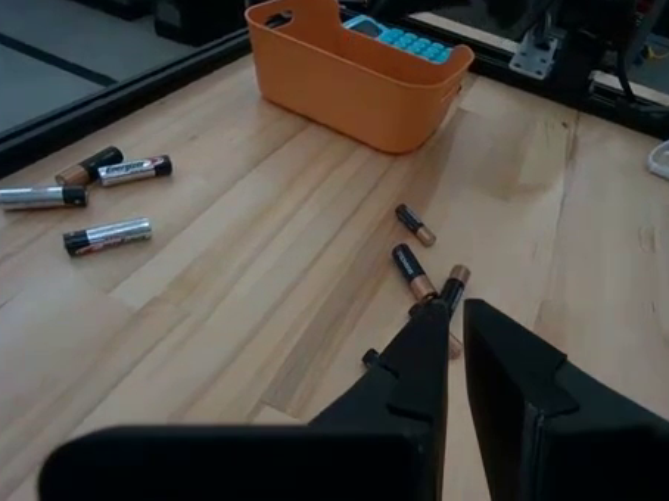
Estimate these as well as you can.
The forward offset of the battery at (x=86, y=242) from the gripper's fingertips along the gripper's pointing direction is 7.2 inches.
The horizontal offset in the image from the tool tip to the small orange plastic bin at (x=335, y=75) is 2.9 inches left.
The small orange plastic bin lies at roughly 16.6 inches from the camera.
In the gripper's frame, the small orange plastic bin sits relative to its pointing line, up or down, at 1.9 inches up.
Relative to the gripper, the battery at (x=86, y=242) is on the left.
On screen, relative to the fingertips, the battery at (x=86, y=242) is higher.
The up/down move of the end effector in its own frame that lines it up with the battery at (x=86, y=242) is 1.9 inches down.
